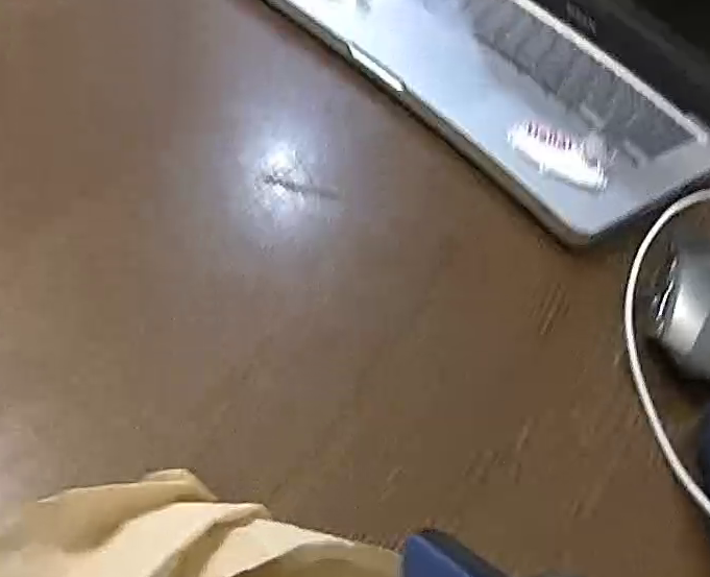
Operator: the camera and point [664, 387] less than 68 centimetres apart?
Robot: yep
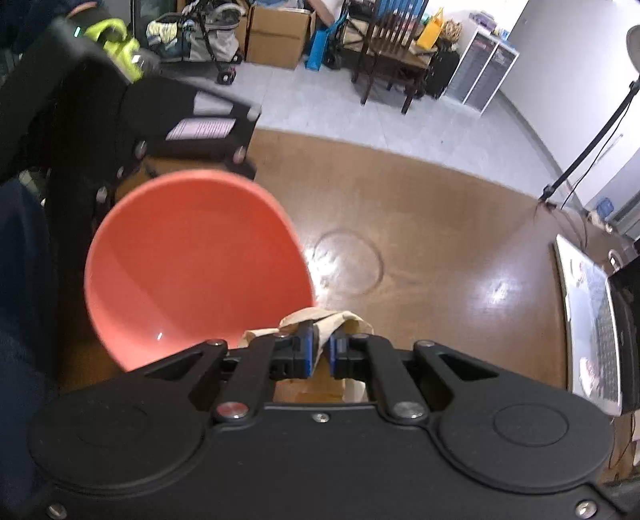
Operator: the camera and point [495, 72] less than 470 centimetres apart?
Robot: yep
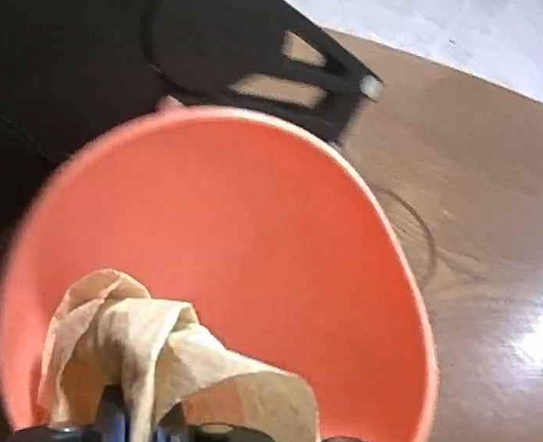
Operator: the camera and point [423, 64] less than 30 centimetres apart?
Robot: nope
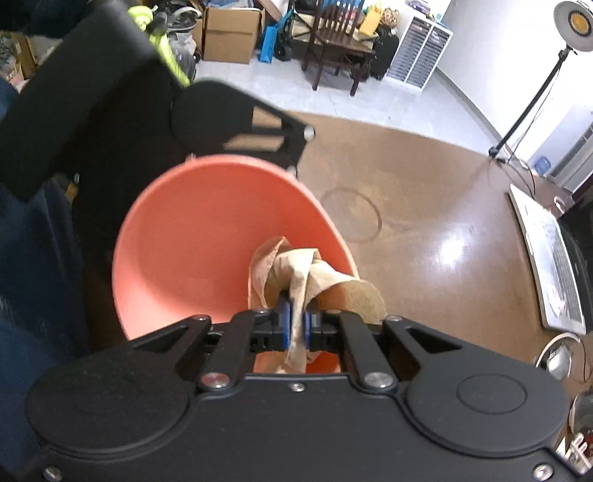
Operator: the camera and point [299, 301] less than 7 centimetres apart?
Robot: nope
